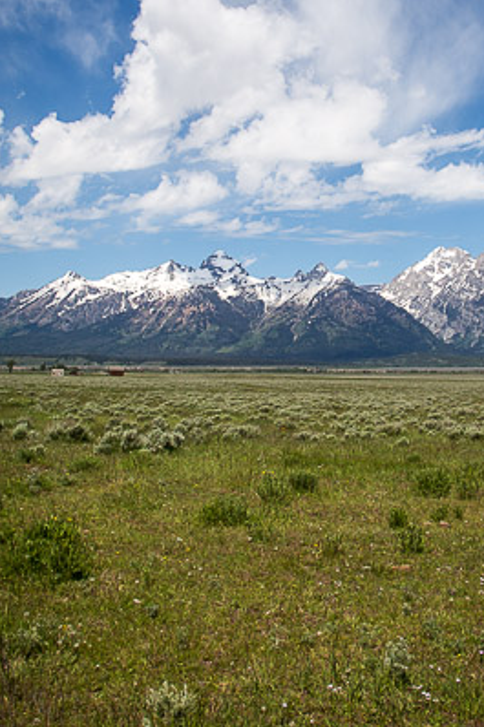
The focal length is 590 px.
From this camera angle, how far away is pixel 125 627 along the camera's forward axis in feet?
34.0

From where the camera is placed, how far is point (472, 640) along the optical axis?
9358 mm

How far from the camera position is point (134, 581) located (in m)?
11.9

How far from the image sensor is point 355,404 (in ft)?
163

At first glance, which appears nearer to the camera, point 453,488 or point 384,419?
point 453,488

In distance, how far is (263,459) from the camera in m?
22.3

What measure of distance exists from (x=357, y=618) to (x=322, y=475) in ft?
31.3

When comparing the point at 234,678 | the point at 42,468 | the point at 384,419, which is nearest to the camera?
the point at 234,678

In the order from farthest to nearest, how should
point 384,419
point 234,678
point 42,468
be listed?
point 384,419
point 42,468
point 234,678

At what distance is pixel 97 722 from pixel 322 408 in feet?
125

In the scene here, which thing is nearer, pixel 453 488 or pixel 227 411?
pixel 453 488

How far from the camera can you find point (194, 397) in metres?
54.3

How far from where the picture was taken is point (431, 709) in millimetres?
7940

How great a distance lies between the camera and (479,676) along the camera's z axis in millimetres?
8469

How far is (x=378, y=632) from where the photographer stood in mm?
9762

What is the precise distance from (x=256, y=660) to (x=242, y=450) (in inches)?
594

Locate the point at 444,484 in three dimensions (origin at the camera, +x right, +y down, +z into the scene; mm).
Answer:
(6015, 3476, 17470)

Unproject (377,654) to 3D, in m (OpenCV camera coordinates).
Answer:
(2.02, 4.05, 9.16)

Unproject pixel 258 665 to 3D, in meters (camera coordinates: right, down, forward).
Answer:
(0.34, 4.04, 9.12)

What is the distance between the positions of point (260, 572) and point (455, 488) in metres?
7.98

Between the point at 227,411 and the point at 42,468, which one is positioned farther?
the point at 227,411

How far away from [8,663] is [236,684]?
3082mm

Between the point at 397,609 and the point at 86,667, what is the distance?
4.80 metres
